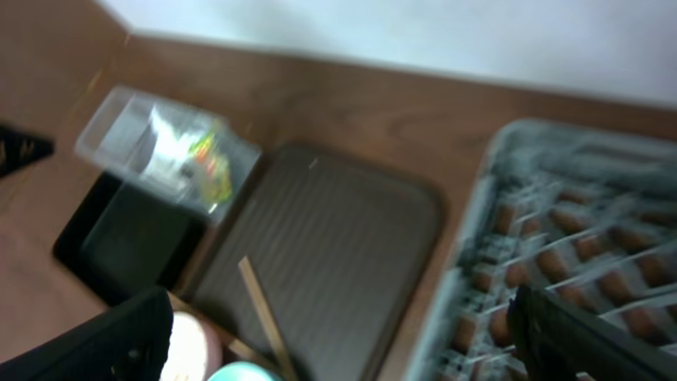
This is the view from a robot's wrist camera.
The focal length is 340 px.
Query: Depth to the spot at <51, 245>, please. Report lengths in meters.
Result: 0.679 meters.
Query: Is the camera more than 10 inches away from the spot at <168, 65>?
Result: Yes.
